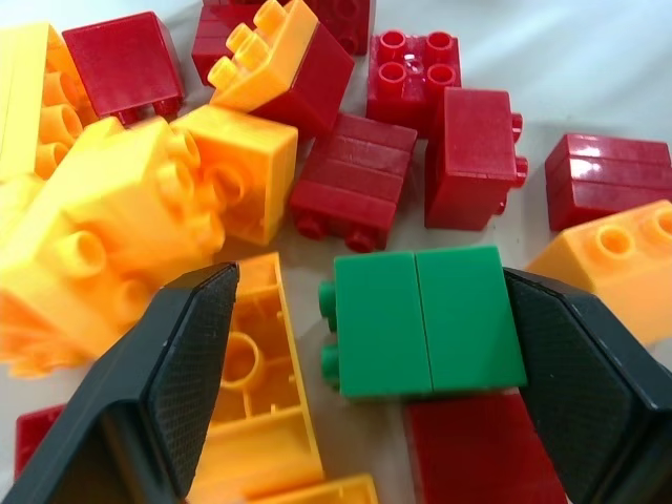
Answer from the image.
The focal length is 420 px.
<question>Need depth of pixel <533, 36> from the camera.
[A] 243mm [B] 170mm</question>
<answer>B</answer>
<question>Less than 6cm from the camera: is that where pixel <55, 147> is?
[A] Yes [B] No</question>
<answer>B</answer>
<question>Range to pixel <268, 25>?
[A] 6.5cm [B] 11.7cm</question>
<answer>B</answer>
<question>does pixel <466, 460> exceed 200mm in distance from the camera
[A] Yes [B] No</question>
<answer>B</answer>
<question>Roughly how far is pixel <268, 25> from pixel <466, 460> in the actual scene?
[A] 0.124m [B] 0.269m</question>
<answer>A</answer>
